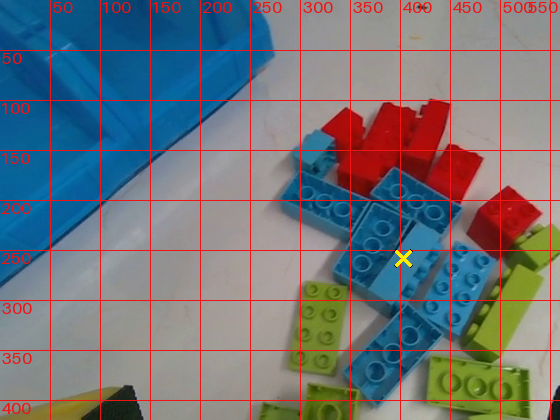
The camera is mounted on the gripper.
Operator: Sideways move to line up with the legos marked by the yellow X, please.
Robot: 1.7in right
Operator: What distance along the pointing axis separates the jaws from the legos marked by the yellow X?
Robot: Approx. 7.3in
